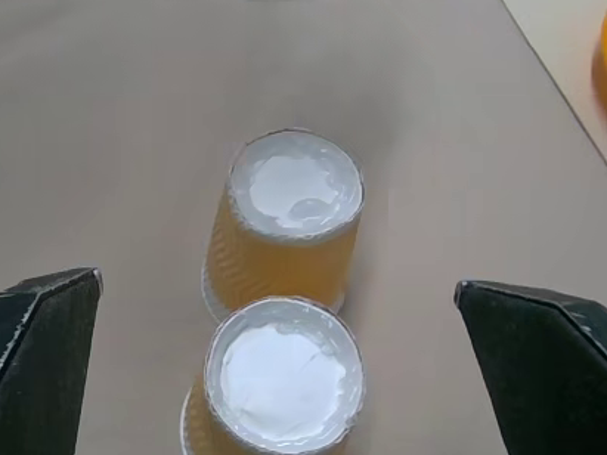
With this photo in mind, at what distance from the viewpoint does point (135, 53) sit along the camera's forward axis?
1.181ft

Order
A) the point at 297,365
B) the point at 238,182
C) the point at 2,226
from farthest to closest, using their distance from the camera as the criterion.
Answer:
the point at 2,226
the point at 238,182
the point at 297,365

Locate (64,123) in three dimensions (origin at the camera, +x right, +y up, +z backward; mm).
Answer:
(-136, 60, -322)

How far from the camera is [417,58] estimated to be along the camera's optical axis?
1.315 feet

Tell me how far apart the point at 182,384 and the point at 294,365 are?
0.090 metres

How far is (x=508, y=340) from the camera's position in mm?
89

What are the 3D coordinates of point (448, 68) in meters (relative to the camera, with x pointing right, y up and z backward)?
(0.094, 0.104, -0.400)

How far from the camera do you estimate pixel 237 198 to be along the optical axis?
0.720 feet

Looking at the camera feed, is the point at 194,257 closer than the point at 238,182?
No

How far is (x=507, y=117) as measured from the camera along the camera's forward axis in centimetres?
38.4

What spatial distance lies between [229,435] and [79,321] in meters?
0.101

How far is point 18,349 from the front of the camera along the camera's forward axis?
0.063 metres

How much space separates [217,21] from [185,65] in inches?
1.84

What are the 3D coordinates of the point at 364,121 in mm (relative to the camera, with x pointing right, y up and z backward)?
(36, 64, -363)

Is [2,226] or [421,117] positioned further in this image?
[421,117]

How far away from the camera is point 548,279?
1.058ft

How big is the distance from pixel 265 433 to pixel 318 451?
1.7 centimetres

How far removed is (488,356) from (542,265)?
0.252 m

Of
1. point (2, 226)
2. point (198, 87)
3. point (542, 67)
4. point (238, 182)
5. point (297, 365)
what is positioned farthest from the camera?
point (542, 67)

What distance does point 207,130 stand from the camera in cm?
33.8

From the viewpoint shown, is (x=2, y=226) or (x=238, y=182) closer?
(x=238, y=182)

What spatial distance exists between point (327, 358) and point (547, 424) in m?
0.117

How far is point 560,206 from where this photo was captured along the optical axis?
0.352 m
